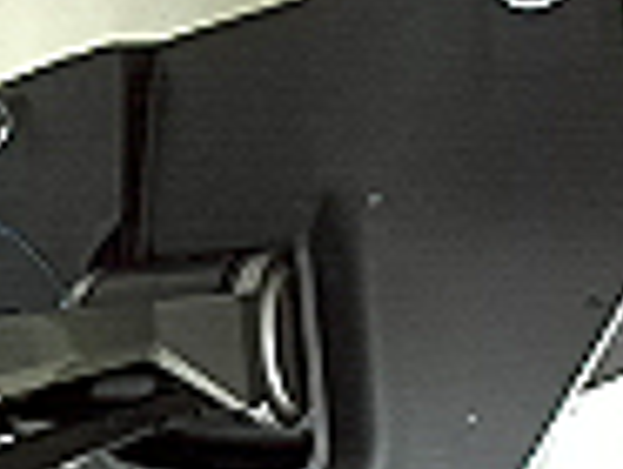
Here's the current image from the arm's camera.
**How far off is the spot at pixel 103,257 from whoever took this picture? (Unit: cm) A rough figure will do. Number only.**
55

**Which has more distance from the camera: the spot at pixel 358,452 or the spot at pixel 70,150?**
spot at pixel 70,150

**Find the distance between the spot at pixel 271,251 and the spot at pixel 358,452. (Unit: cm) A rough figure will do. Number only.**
15

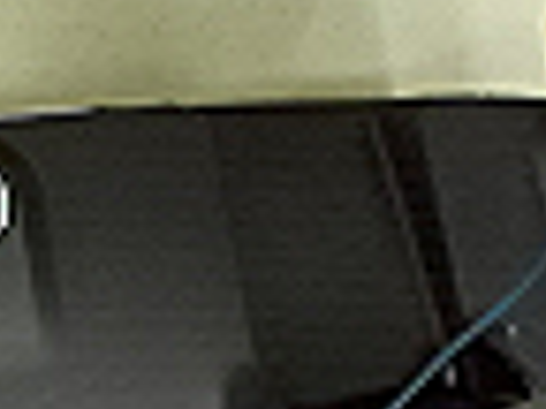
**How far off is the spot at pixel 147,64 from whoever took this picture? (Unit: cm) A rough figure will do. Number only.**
77

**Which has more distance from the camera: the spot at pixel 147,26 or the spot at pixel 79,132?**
spot at pixel 147,26

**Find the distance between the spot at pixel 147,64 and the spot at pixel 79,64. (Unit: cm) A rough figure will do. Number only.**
8

